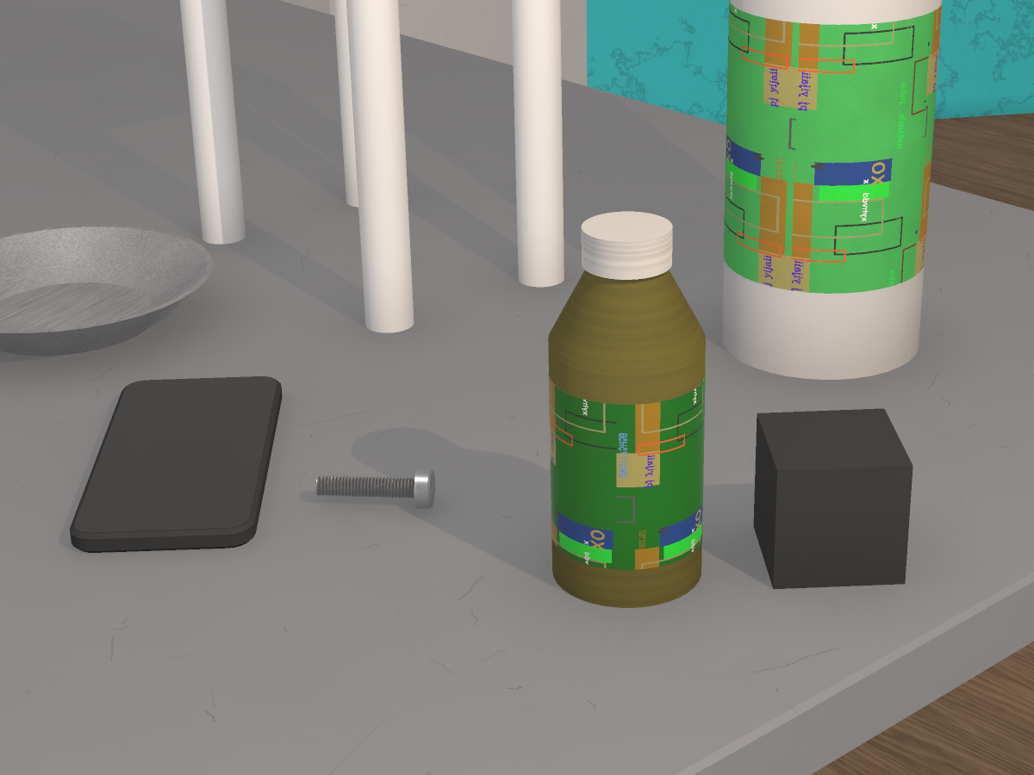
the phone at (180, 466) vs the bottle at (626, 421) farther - the phone
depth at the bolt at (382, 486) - 73.5 cm
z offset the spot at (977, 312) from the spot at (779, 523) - 23.7 cm
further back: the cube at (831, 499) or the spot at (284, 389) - the spot at (284, 389)
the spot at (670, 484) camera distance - 65.1 cm
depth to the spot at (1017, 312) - 90.2 cm
